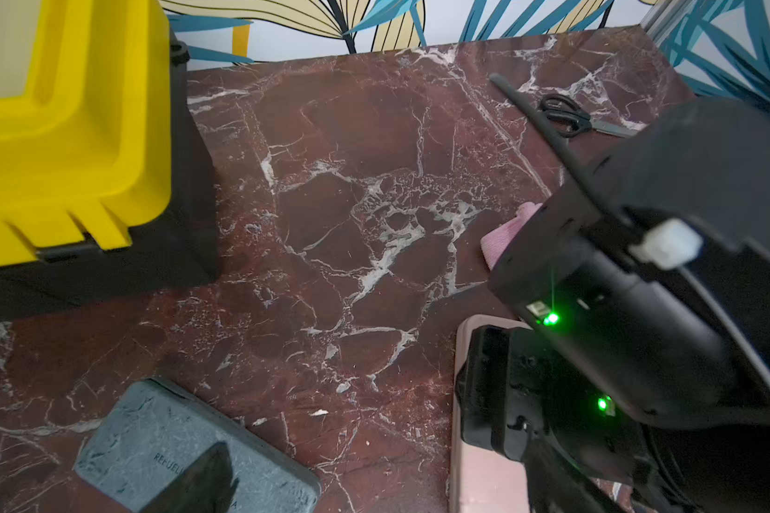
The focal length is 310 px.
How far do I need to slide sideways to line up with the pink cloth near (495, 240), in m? Taken left-right from the claw, the pink cloth near (495, 240) is located 0.124 metres to the right.
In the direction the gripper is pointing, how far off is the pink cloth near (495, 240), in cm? The pink cloth near (495, 240) lies ahead of the gripper tips, along the gripper axis, by 24.9 centimetres.
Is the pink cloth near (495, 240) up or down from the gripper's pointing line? In the end effector's frame, the vertical direction toward the pink cloth near (495, 240) is down.
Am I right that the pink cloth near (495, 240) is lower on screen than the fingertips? No.
